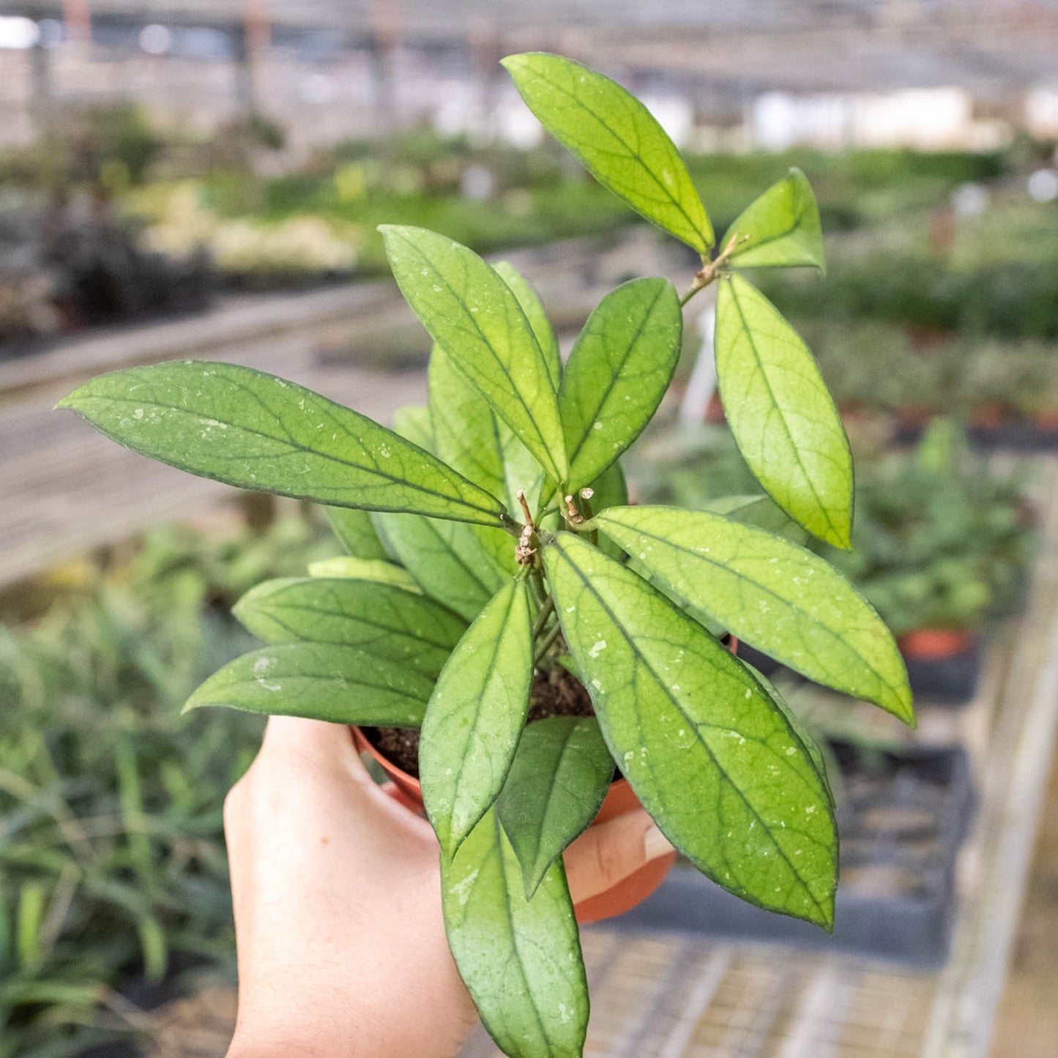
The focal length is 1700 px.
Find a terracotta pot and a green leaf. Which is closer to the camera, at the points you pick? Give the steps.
Terracotta pot: pixel (606, 813), depth ≈ 43.9 cm
Green leaf: pixel (275, 440), depth ≈ 37.0 cm
Comparison: 37.0 < 43.9
Closer: green leaf
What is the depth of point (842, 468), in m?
0.392
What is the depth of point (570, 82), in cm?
40.2
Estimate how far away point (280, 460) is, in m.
0.368
